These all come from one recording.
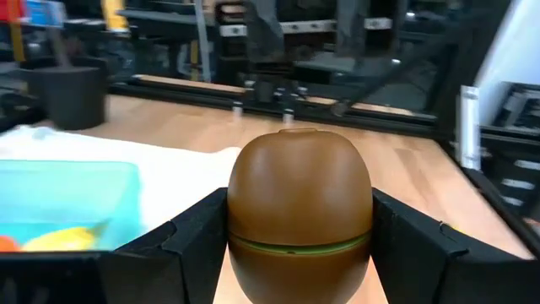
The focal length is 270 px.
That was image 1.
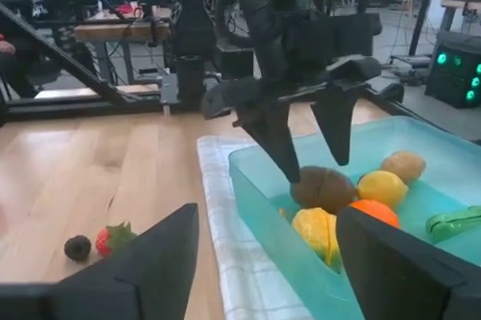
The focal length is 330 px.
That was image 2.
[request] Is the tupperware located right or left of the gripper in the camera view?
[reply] right
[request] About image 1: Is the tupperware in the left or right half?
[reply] left
